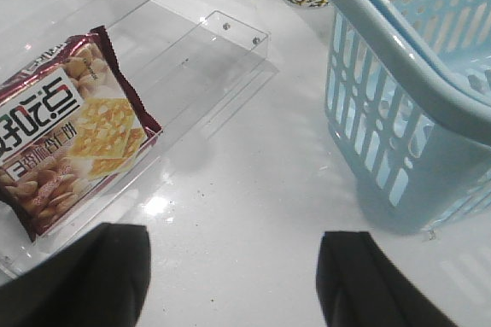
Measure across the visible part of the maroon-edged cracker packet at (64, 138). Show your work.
Real span ≈ 11.5 cm
Opposite edges: (19, 73), (99, 190)
Span in pixels = sqrt((99 - 19)^2 + (190 - 73)^2) = 142 px
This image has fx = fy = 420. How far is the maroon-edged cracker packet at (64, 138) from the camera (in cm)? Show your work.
Distance = focal length * real span / span in pixels = 420 * 11.5 / 142 = 34.0 cm
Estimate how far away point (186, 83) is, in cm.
47.8
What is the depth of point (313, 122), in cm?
44.1
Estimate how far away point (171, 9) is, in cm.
55.8
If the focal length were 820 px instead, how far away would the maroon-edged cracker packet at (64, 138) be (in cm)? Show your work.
Distance = focal length * real span / span in pixels = 820 * 11.5 / 142 = 66.4 cm
